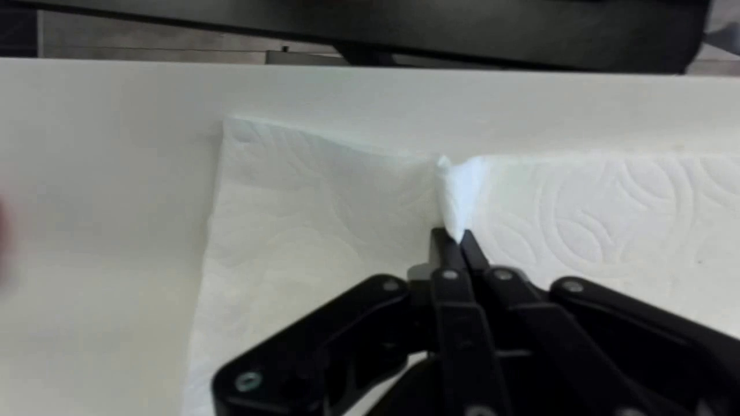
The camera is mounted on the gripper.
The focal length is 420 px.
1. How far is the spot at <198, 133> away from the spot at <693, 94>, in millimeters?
216
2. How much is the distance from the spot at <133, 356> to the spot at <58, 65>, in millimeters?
157
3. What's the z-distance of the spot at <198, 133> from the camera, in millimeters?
208
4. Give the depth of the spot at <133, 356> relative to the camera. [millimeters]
228
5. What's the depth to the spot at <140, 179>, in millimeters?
216
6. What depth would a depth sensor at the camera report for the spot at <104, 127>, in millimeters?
217
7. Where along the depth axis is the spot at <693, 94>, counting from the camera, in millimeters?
167
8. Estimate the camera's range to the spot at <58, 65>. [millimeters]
219
